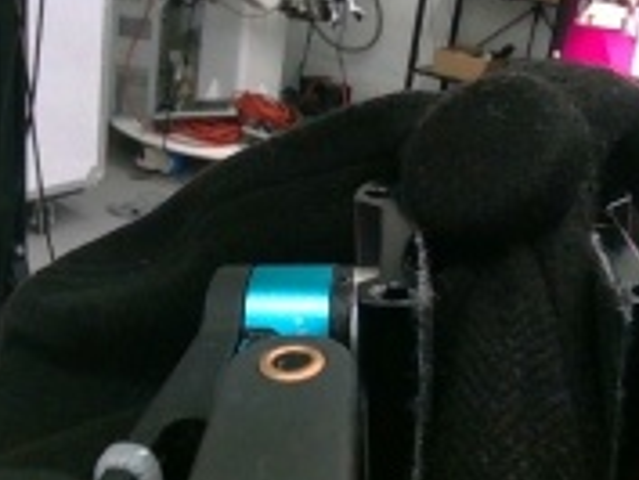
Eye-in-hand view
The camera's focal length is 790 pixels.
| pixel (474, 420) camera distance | 0.08 meters |
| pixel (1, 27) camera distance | 1.32 meters |
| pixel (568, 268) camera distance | 0.09 meters |
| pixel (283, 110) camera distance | 3.00 meters |
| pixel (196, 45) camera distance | 3.12 meters |
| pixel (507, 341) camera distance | 0.08 meters |
